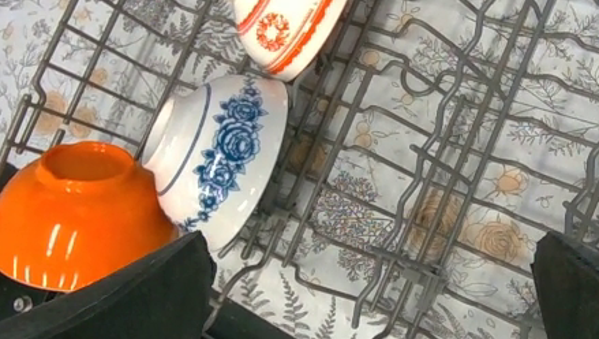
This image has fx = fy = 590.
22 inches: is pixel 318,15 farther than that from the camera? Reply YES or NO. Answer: NO
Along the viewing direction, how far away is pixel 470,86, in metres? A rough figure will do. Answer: Maybe 0.38 metres.
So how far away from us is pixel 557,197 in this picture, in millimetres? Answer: Around 342 millimetres.
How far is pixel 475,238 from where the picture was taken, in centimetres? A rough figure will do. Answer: The depth is 36 centimetres.
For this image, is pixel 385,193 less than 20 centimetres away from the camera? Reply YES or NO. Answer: NO
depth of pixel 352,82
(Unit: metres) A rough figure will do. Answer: 0.42 metres.
